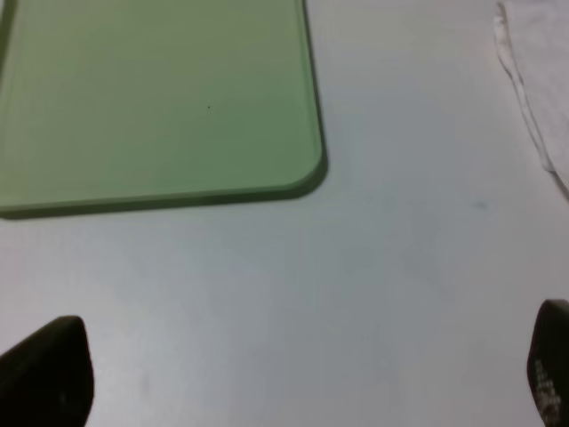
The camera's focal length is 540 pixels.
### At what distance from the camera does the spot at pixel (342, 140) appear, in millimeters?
Depth: 422 mm.

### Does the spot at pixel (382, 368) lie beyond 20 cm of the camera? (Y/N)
Y

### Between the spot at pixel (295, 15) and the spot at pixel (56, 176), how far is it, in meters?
Looks like 0.242 m.

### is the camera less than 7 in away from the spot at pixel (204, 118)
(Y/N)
N

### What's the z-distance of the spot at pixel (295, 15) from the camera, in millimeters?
476 mm from the camera.

